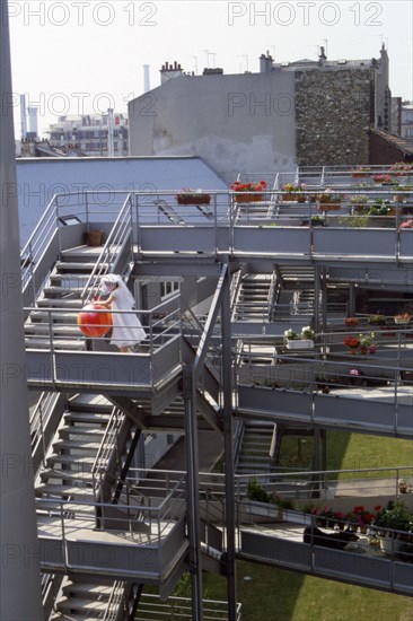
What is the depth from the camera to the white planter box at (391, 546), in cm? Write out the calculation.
Edge pixels: (379, 545), (401, 545)
Physical span parallel to the image plane ≈ 30.7 cm
Span in pixels = 401 − 379 = 22 px
Focal length ≈ 1000 px
Distance = focal length × physical span / span in pixels = 1000 × 30.7 / 22 = 1395.5 cm
